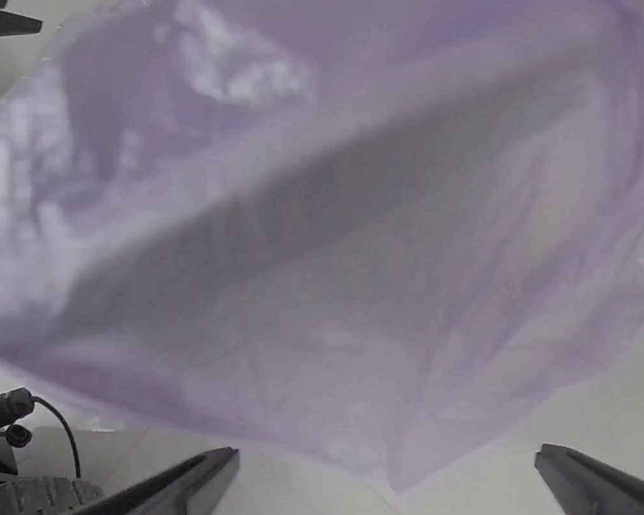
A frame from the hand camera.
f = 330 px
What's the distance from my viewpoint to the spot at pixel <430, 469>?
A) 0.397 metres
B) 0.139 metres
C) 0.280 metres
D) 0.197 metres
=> D
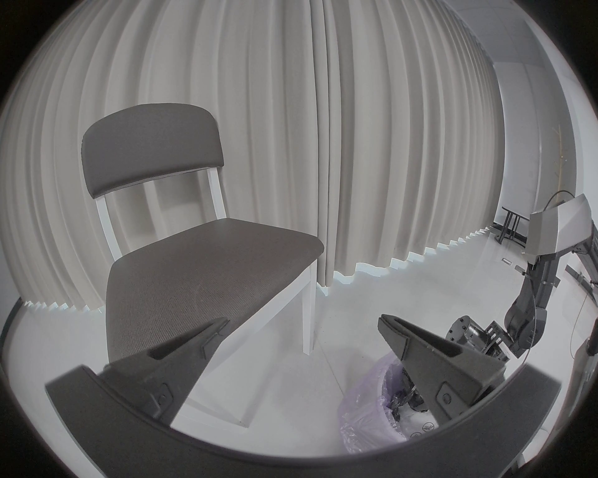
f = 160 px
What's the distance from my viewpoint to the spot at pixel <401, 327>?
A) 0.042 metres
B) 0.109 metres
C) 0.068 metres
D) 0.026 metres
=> C
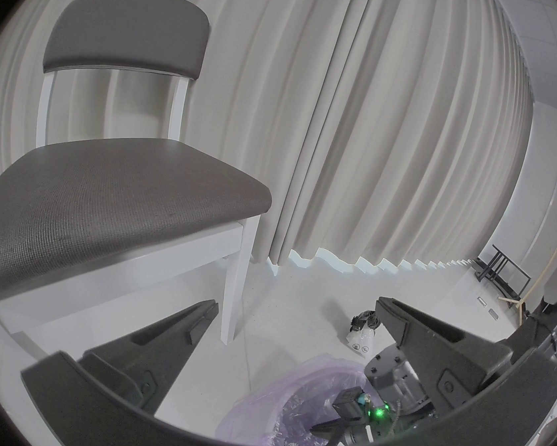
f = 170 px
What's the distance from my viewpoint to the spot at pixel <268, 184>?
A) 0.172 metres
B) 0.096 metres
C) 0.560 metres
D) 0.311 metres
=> C
